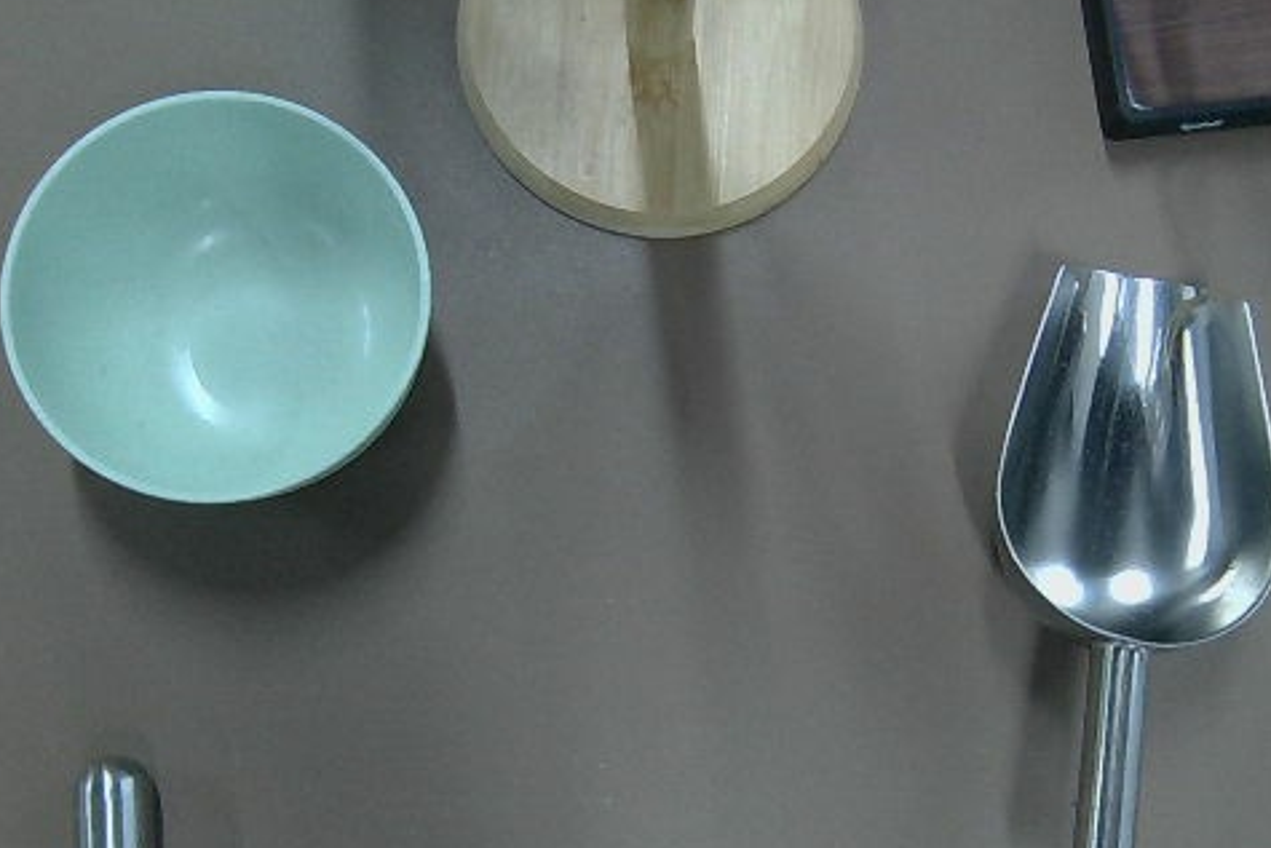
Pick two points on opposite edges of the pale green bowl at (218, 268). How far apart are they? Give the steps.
Actual size ≈ 13.3 cm
Opposite edges: (1, 296), (429, 296)
Size in the image = 429 - 1 = 428 px
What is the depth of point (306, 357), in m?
0.441
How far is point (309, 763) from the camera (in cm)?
43.2
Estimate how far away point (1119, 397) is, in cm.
43.9
